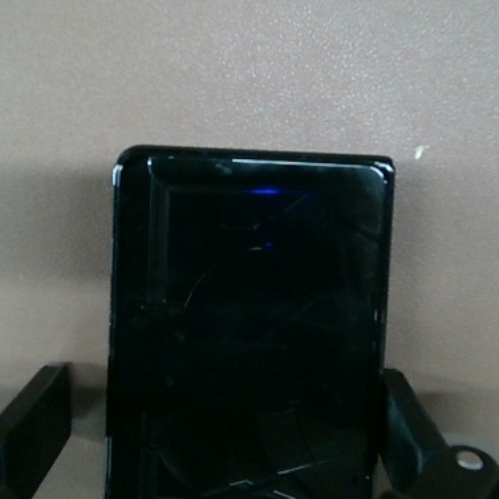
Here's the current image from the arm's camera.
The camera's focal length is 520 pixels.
[request] the long black slab phone less than 3 cm from the end effector fingertips
Write 1 for yes and 0 for no.
[reply] 0
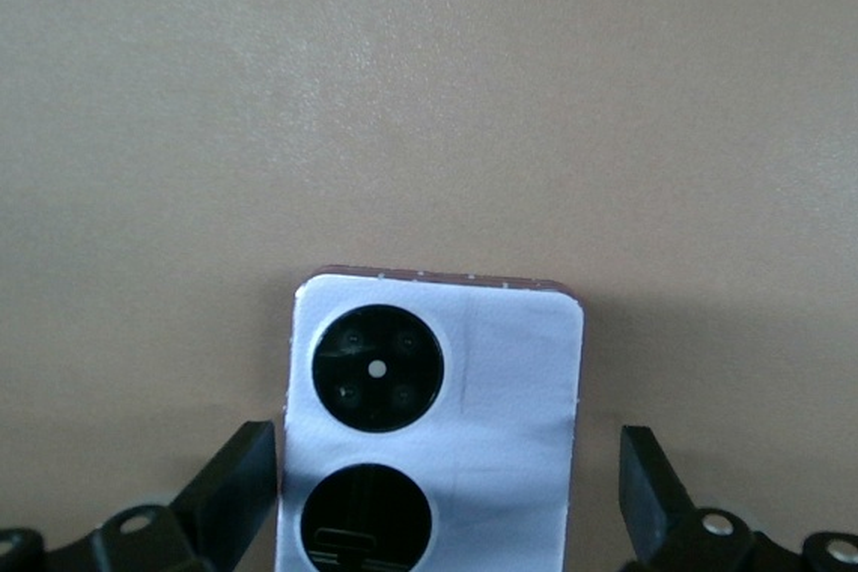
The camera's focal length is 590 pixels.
[request] the lilac-white phone @ (438, 428) less than 1.2 cm from the end effector fingertips
Write 1 for yes and 0 for no.
[reply] 0
